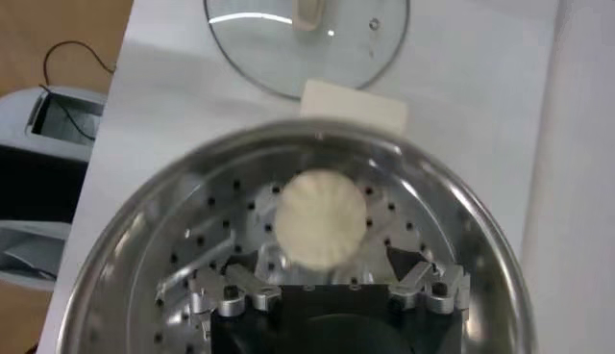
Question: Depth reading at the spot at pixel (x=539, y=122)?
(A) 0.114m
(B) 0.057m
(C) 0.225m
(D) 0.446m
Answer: D

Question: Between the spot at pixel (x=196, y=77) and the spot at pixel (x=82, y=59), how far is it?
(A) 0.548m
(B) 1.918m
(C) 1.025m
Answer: C

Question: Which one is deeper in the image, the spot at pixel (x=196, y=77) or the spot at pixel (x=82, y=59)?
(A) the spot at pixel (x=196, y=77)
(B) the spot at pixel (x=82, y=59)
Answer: B

